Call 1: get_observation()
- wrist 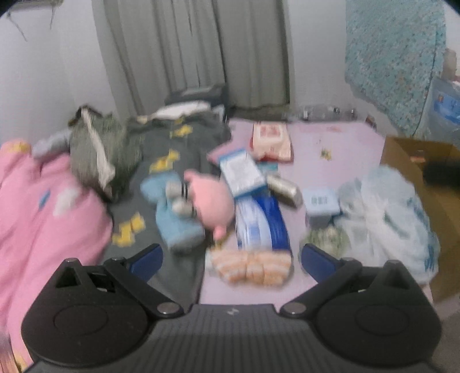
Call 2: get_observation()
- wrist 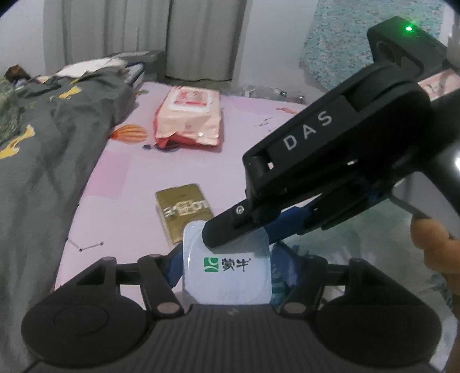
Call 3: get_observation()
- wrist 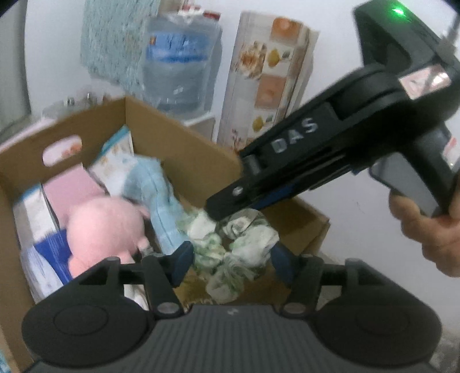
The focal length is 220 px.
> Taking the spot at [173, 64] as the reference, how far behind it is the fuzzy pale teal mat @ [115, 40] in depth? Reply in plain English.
37.5 cm behind.
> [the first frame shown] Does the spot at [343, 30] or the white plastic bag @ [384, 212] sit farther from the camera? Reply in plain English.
The more distant is the spot at [343, 30].
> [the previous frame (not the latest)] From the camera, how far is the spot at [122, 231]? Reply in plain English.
21.1 cm or so.
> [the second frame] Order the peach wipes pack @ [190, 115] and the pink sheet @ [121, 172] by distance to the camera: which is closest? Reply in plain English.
The pink sheet, I think.
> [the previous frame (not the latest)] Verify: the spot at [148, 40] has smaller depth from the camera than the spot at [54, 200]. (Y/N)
N
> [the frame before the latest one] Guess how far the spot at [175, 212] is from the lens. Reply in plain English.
It's roughly 21.8 cm from the lens.
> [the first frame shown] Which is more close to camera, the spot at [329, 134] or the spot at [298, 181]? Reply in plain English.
The spot at [298, 181].
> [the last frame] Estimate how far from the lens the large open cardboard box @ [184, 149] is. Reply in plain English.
I'd say 28.2 cm.
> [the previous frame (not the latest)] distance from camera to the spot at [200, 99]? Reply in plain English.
That's 37.5 cm.
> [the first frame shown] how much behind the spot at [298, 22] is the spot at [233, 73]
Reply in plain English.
My estimate is 70.0 cm.
